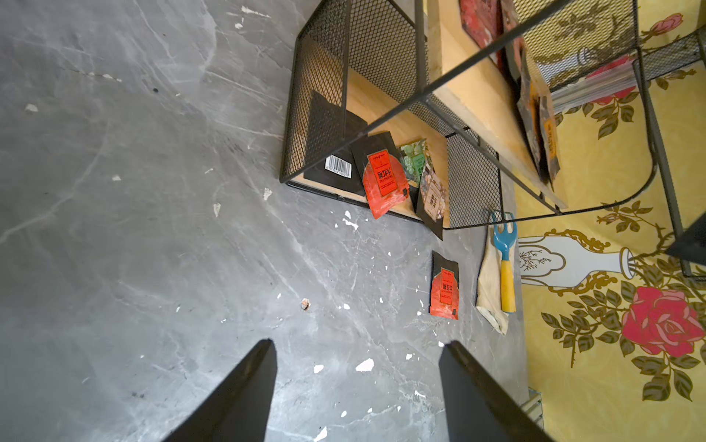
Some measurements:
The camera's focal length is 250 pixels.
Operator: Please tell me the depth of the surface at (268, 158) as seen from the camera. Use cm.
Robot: approx. 23.3 centimetres
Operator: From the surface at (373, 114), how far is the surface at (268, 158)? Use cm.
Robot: approx. 15.6 centimetres
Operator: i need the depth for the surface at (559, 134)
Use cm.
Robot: approx. 71.7 centimetres
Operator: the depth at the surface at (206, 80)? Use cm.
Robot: approx. 20.6 centimetres
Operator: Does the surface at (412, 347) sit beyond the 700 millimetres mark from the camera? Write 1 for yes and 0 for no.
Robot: 0
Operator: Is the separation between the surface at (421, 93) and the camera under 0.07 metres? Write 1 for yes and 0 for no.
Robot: 0
